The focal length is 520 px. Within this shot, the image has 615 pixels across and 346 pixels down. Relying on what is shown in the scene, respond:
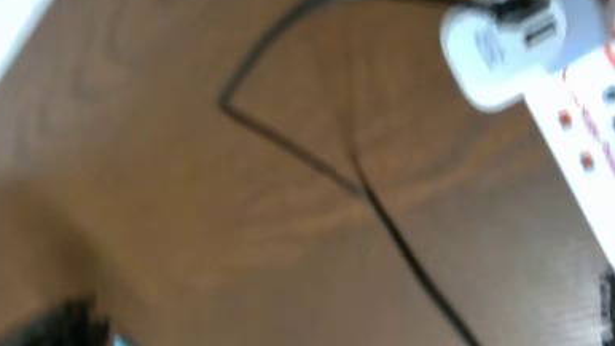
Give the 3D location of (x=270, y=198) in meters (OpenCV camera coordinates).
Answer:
(-0.029, 0.020, 0.421)

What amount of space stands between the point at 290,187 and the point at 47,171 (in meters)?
0.415

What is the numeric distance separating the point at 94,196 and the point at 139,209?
9.0cm

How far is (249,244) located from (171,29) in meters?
0.198

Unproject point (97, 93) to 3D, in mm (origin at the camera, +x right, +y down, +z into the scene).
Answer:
(-220, -84, 548)

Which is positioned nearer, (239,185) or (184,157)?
(239,185)

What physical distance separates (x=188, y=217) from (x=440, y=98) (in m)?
0.286

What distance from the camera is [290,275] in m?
0.426

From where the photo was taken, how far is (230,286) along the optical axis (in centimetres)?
48.2

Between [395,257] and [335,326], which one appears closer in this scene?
[395,257]

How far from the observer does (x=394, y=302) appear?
0.365 meters

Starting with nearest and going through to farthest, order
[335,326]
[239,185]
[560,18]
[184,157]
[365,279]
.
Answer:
[560,18] → [365,279] → [335,326] → [239,185] → [184,157]

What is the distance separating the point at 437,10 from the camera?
0.955 feet

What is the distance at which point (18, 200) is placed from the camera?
0.752 metres

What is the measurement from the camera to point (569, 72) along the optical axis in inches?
9.11

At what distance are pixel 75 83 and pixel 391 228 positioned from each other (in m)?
0.405

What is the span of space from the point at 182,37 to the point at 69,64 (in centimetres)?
20.3

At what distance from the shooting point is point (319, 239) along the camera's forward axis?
39.7cm

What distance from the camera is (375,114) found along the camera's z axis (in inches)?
13.25

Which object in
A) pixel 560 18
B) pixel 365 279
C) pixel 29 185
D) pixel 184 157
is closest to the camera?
pixel 560 18

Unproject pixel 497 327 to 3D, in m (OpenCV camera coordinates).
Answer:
(0.117, 0.094, 0.318)

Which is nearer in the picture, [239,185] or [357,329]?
[357,329]

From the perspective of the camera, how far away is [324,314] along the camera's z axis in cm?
41.3
